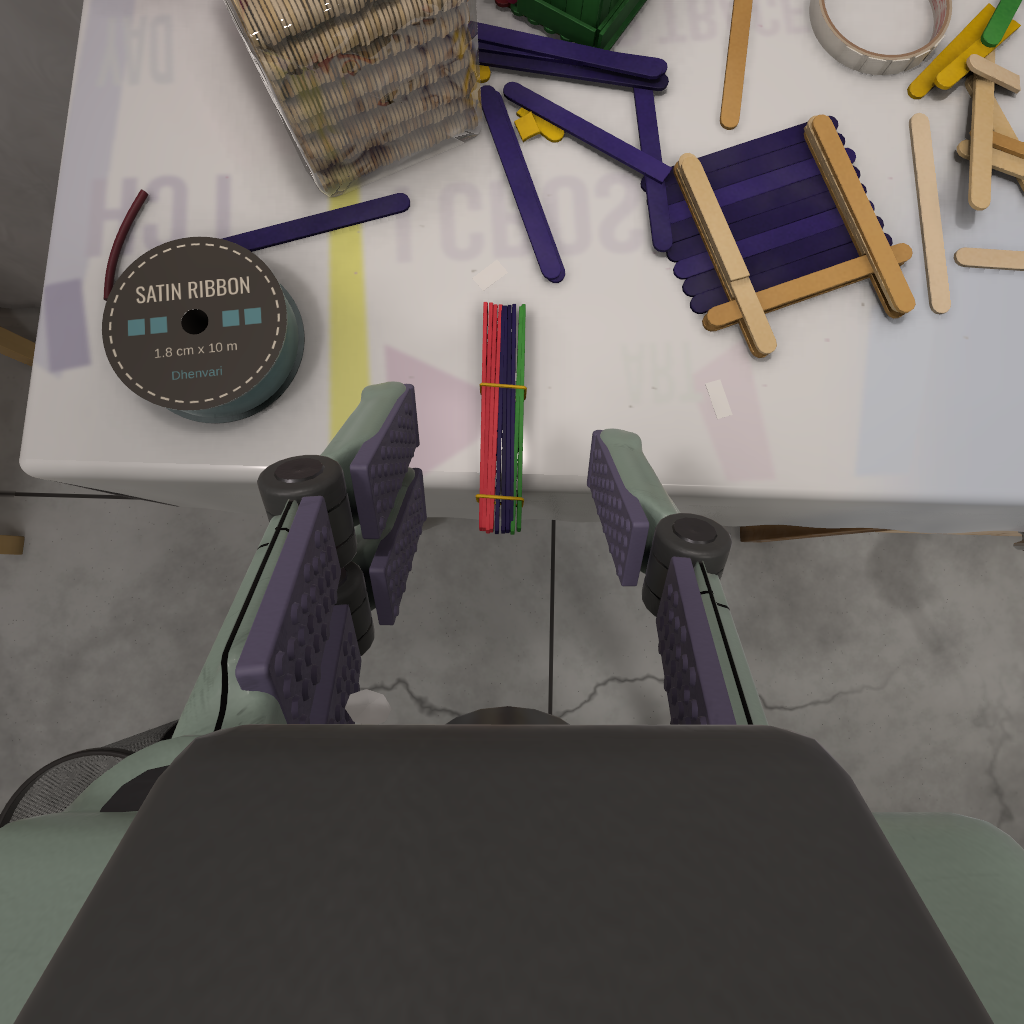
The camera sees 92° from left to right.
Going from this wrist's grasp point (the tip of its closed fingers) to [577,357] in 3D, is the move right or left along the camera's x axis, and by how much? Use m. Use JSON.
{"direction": "right", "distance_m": 0.035}

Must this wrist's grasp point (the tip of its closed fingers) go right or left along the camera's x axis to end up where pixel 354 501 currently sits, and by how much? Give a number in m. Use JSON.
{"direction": "left", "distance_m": 0.032}

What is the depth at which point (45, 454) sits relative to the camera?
9.42 inches

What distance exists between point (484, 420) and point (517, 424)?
0.052 feet

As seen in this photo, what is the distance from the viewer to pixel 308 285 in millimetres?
251

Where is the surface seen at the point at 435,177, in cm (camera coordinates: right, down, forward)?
(-4.0, -17.6, 25.9)

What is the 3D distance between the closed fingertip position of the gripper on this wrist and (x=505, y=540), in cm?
84.8

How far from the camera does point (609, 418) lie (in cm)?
24.6

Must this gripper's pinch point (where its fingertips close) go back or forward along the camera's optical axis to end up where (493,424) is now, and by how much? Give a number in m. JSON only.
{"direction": "forward", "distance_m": 0.102}

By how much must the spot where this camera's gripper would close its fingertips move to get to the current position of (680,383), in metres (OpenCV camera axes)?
(0.087, -0.058, 0.116)

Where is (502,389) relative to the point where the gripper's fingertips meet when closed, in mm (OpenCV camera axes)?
(-3, -52, 104)

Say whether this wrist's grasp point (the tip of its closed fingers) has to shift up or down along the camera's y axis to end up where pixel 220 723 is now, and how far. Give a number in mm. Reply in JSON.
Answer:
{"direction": "down", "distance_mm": 30}

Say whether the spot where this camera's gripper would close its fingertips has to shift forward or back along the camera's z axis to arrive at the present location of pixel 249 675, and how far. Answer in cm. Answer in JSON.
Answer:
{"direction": "back", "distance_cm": 7.7}

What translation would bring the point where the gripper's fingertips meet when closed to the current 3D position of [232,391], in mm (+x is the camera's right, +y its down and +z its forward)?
(-125, -48, 91)

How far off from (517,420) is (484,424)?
0.62 inches

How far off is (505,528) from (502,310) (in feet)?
0.350

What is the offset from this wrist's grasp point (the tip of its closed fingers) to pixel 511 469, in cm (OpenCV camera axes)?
(0.2, -1.3, 10.0)

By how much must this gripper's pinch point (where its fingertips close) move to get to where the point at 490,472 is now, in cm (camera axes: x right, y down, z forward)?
(-0.8, -1.2, 10.0)

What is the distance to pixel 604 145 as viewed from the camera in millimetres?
257

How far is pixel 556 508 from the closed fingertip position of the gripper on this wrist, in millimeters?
176
